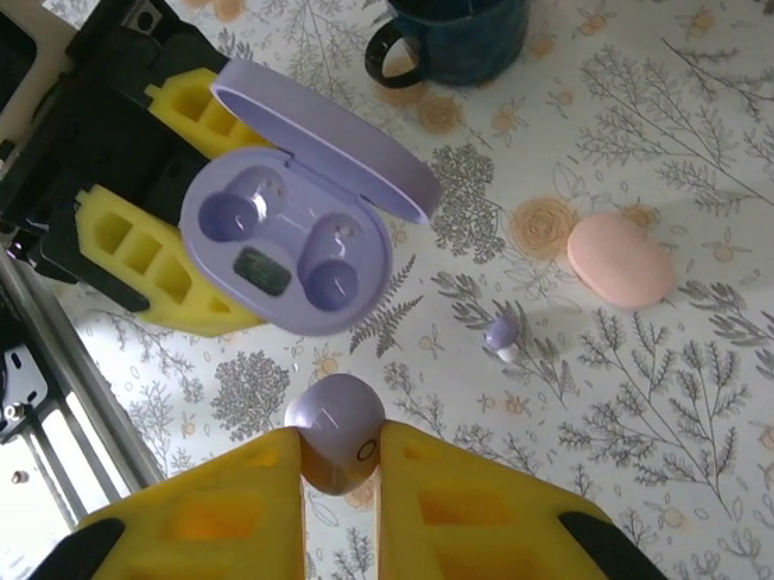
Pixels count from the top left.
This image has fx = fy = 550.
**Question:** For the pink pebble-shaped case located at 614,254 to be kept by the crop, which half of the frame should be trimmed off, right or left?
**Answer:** Left.

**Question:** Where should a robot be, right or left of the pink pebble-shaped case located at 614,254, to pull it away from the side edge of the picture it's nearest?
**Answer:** Left.

